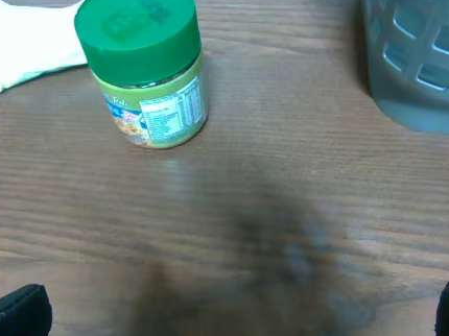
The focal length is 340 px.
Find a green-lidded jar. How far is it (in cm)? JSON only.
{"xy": [138, 31], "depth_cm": 17.5}
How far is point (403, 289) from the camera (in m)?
0.178
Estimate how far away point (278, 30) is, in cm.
29.5
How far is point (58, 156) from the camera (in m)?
0.240
